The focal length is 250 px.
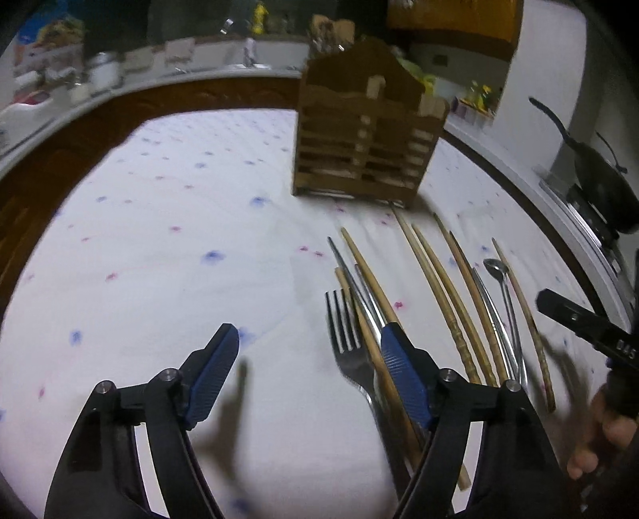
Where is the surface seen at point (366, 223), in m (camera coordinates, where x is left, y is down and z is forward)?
(-0.058, -0.039, 0.239)

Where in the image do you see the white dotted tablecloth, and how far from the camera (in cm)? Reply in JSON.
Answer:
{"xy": [160, 240], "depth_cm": 18.7}

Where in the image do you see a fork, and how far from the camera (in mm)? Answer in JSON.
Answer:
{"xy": [344, 339], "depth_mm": 153}

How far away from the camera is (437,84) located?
823 millimetres

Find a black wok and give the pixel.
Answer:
(599, 188)

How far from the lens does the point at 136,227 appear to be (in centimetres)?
19.3

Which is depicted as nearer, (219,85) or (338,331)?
(338,331)

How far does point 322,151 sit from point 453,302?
186 millimetres

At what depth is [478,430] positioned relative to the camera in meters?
0.109

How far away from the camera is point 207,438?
99 mm

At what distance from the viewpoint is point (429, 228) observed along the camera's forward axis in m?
0.252

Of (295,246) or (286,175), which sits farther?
(286,175)

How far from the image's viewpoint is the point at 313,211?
23.9 centimetres

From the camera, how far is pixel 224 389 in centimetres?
12.1

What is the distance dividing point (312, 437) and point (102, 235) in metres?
0.248

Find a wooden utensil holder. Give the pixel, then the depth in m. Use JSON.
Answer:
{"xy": [368, 140], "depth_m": 0.213}

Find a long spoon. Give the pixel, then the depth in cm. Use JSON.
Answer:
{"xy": [497, 270], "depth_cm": 22.1}

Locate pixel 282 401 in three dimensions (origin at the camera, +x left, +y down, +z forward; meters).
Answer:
(0.014, 0.078, 0.122)

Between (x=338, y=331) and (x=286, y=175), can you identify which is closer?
(x=338, y=331)

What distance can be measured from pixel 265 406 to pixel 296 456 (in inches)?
1.33

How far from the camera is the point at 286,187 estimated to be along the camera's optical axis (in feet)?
0.866

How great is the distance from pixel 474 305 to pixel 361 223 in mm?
137
